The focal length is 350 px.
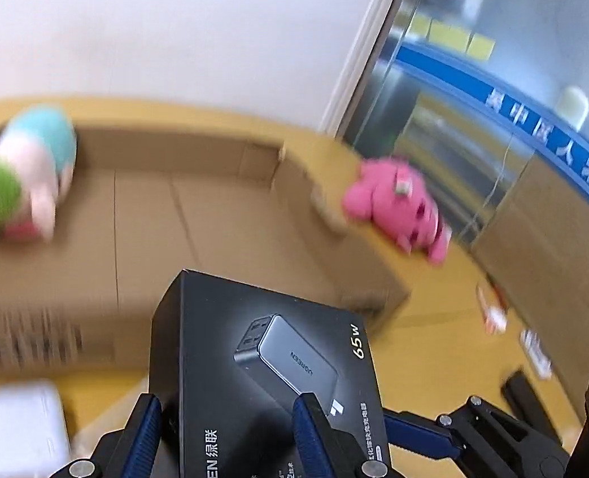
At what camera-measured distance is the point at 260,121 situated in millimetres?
1016

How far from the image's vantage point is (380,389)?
33.8cm

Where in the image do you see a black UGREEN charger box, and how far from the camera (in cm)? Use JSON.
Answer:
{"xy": [266, 403], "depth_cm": 11.6}

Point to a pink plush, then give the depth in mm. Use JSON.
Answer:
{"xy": [401, 208], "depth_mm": 601}

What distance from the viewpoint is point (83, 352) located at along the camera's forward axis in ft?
0.65

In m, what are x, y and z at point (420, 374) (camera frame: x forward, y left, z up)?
(0.385, -0.162, -0.156)

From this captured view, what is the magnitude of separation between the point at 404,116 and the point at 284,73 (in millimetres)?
398

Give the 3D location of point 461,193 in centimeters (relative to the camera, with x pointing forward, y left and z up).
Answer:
(88.7, -46.7, 14.5)

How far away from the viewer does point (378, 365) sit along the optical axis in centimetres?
36.5

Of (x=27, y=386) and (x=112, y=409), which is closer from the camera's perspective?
(x=27, y=386)

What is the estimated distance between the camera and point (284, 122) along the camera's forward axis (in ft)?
3.63

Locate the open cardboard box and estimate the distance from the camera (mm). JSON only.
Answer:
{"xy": [142, 239], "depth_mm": 364}

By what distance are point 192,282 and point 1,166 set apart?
0.26m

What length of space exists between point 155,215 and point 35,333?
258 millimetres

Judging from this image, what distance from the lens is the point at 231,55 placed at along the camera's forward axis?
2.906 feet

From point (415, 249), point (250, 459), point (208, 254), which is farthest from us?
point (415, 249)

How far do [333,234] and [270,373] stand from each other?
34.0 centimetres

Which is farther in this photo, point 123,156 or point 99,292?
point 123,156

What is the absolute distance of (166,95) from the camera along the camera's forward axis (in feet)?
2.88

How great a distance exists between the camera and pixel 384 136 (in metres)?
1.13
